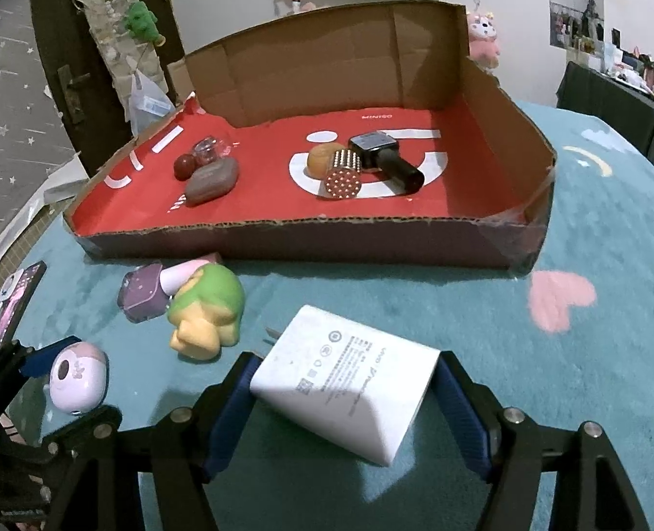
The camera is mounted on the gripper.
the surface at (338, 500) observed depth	3 inches
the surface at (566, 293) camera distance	5 inches
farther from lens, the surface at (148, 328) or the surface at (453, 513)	the surface at (148, 328)
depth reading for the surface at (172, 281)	7 inches
